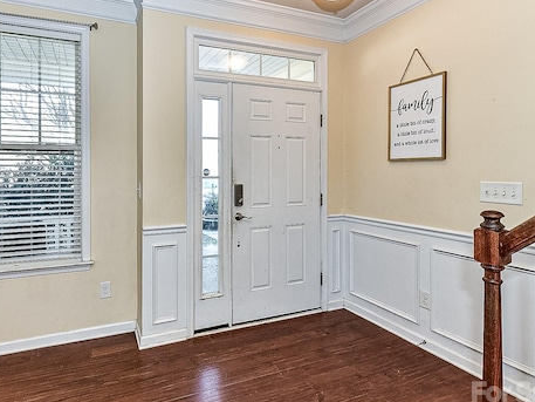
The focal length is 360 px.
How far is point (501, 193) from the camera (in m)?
2.120
